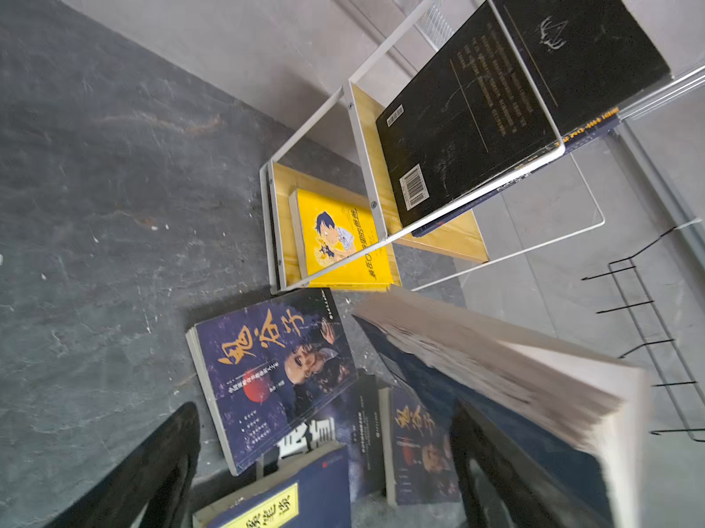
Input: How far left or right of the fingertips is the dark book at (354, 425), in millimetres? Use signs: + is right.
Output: 41
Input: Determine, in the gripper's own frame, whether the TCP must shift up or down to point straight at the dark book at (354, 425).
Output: down
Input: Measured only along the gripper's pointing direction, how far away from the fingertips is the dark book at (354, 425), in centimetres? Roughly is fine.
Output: 22
